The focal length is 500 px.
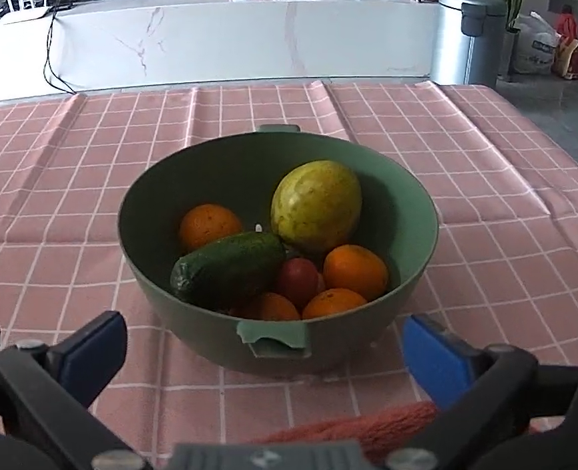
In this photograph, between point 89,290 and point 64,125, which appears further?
point 64,125

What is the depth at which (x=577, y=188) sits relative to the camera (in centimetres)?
47.4

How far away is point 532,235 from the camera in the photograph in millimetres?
409

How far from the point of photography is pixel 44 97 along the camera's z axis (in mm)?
1693

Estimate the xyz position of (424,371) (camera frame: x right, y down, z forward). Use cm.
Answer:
(3.4, 3.5, 12.1)

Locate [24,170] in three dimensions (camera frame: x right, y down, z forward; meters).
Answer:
(-0.285, -0.066, 0.484)

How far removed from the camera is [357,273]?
32.2 cm

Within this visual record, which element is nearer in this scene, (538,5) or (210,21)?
(210,21)

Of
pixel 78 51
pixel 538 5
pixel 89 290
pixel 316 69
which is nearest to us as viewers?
pixel 89 290

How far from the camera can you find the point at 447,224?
0.424 meters

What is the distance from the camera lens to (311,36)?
173.1 centimetres

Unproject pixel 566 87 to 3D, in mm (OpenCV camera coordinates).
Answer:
(1258, -638, 1931)

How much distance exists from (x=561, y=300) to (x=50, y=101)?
0.666m

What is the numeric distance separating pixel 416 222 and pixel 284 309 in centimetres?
10.5

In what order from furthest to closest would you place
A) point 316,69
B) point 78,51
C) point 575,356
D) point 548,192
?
point 316,69
point 78,51
point 548,192
point 575,356

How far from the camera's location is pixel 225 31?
5.496 ft

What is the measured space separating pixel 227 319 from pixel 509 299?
0.757ft

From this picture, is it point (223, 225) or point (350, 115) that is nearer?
point (223, 225)

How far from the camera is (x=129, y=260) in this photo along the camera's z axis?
0.255 metres

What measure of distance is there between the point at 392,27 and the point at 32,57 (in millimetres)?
1363

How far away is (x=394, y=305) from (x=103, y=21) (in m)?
1.694

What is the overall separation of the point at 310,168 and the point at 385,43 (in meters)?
1.630

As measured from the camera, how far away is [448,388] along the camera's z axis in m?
0.107
